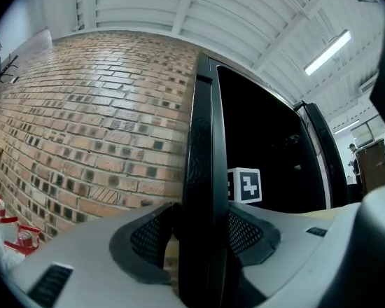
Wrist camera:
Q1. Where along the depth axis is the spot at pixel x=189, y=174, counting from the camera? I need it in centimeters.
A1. 8.5 cm

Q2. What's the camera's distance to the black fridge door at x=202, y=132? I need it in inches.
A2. 3.9 in

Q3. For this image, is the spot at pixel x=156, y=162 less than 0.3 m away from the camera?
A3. no

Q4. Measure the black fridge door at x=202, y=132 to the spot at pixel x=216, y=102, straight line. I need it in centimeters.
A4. 4.4 cm

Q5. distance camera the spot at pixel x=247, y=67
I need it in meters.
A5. 1.229 m

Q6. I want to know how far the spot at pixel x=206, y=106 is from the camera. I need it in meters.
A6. 0.107 m

